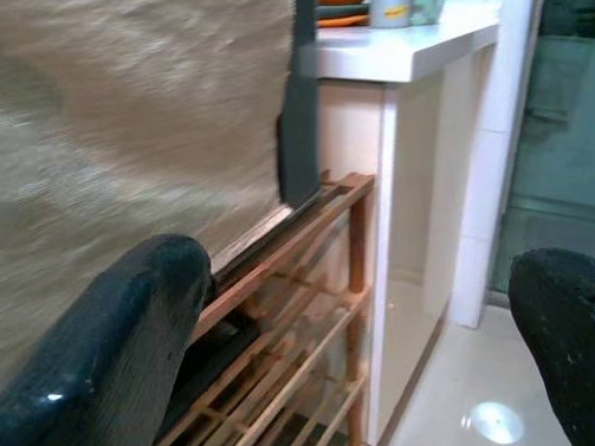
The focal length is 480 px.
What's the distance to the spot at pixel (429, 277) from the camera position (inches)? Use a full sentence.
In this image, the depth of the spot at pixel (429, 277) is roughly 38.7 in.
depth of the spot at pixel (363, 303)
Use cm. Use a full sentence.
The range from the camera to the spot at pixel (363, 303) is 74.9 cm.
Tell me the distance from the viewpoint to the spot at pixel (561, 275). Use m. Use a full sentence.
The range from the camera to the spot at pixel (561, 275) is 0.080 m.
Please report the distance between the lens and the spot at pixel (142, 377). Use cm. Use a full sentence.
The camera is separated from the spot at pixel (142, 377) by 7.4 cm.
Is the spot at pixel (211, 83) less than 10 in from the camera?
no
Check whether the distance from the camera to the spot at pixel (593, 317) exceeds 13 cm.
no
